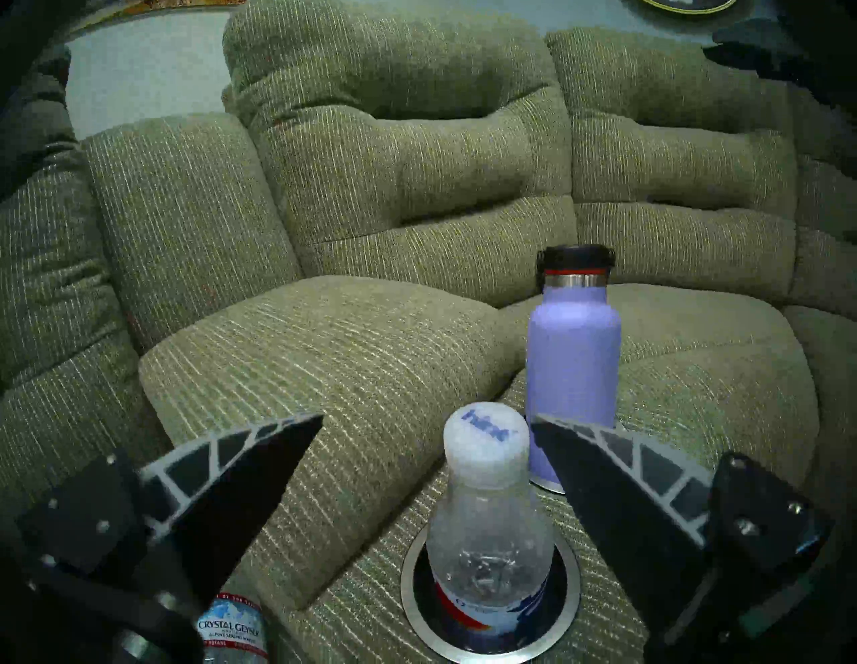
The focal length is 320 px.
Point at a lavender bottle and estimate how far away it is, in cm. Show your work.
Pixel: (575, 330)
Endpoints: (528, 330), (620, 337)
Size in pixels = sqrt((620 - 528)**2 + (337 - 330)**2) = 92 px
True size ~ 6.7 cm
Depth = focal length * true size / size in pixels = 320 * 6.7 / 92 = 23.3 cm
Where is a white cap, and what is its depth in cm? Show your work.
Pixel: (486, 436)
Endpoints: (486, 402), (486, 489)
Size in pixels = 489 - 402 = 87 px
True size ~ 3.5 cm
Depth = focal length * true size / size in pixels = 320 * 3.5 / 87 = 12.9 cm
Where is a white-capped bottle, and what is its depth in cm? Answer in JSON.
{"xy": [489, 545], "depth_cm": 13.5}
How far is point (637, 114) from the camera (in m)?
0.700
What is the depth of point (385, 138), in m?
0.544
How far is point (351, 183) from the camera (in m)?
0.520
